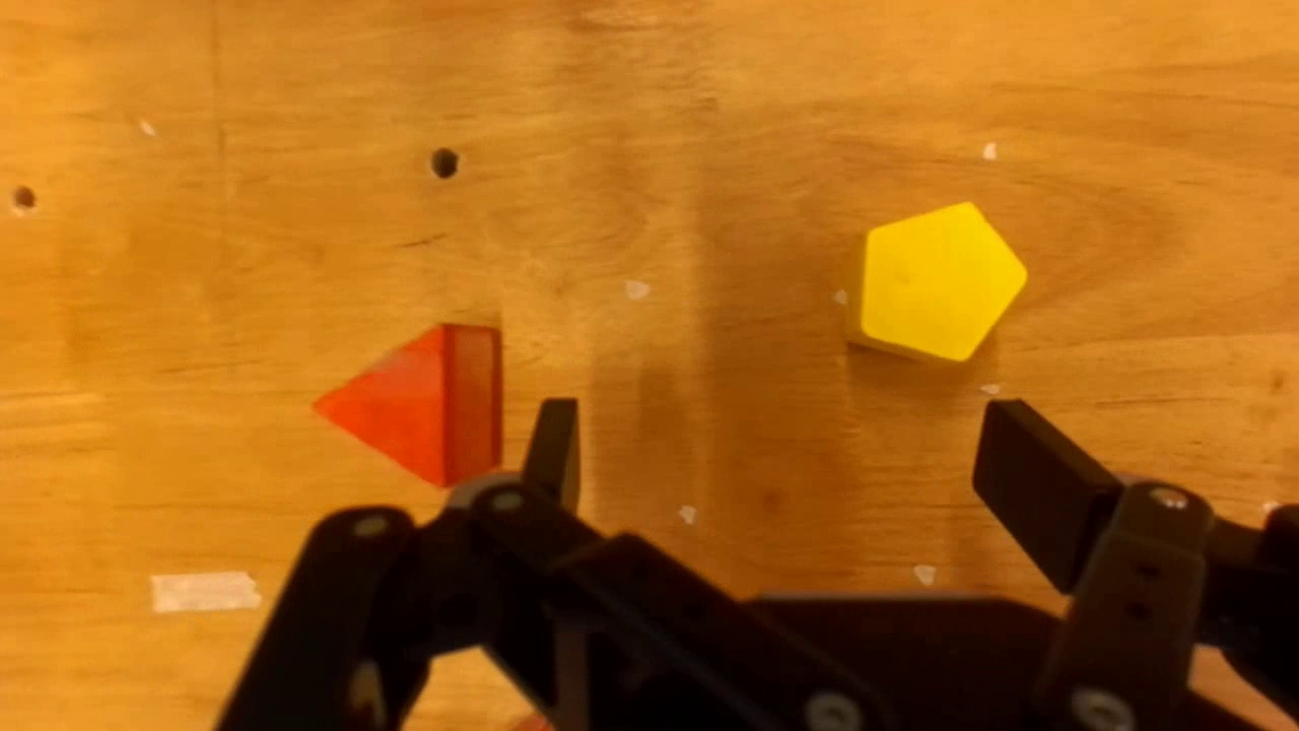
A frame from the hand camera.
> Not the length, the width: how wide is the yellow block @ (939, 287), in m?
0.039 m
> Q: distance between the red triangular block @ (411, 406) and the yellow block @ (939, 287), in m?
0.142 m
